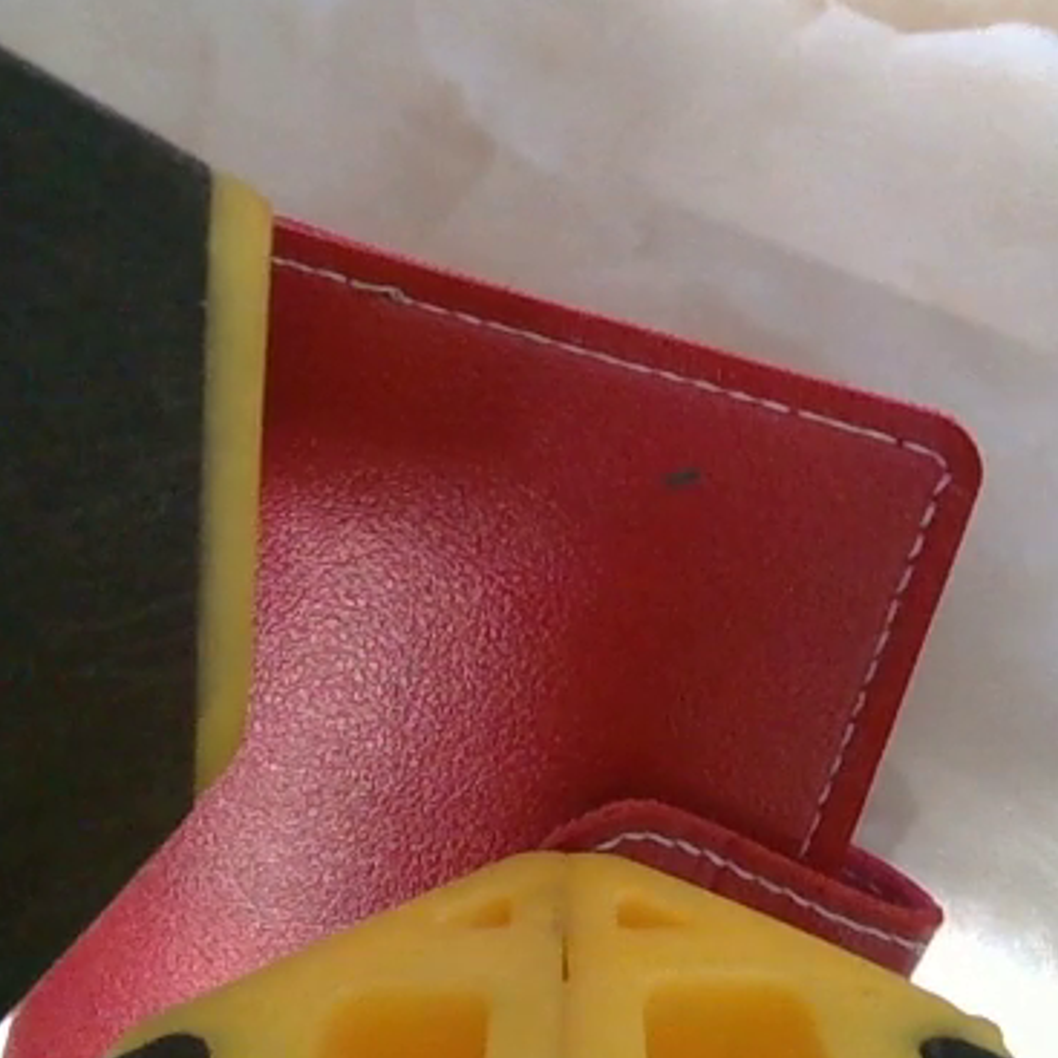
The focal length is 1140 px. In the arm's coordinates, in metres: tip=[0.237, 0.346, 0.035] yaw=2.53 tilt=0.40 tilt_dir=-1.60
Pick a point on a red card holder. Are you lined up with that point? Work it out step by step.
Red card holder: pixel (603, 580)
Spot straight below the gripper: (601, 844)
Gap right in the picture ≈ 0.000 m
Gap up in the picture ≈ 0.024 m
Picture right, in the arm's axes = (cos(yaw), sin(yaw)) = (cos(2.53), sin(2.53)) = (-0.819, 0.574)
Picture up, in the arm's axes = (-sin(yaw), cos(yaw)) = (-0.574, -0.819)
Move = gap right * picture right + gap up * picture up = 0.000 * (-0.819, 0.574) + 0.024 * (-0.574, -0.819) = (-0.014, -0.020) m
Goal = tip + move = (0.237, 0.346) + (-0.014, -0.020) = (0.223, 0.326) m
Distance to move = sqrt((-0.014)^2 + (-0.020)^2) = 0.024 m
Lined up (within 0.02 m)? 0.024 >= 0.02, so no
